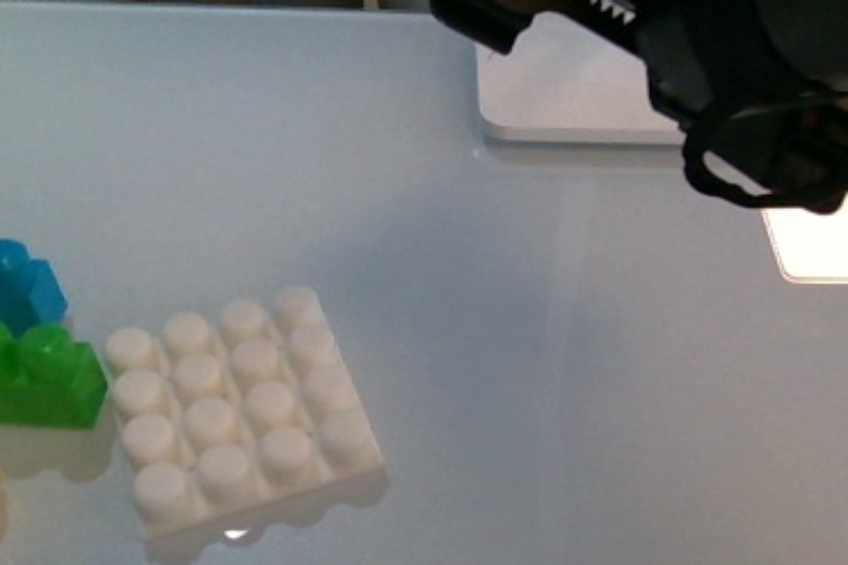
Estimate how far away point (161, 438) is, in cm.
46.2
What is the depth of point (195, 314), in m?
0.52
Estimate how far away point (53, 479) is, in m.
0.49
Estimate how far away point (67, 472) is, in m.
0.49
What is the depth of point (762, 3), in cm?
19.8
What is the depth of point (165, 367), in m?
0.50
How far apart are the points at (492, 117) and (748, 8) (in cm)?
49.0
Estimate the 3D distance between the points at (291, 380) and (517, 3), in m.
0.28
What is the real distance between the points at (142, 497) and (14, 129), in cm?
37.7
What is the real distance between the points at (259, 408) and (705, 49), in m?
0.32
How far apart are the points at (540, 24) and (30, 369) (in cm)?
34.0
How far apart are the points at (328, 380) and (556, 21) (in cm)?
26.3
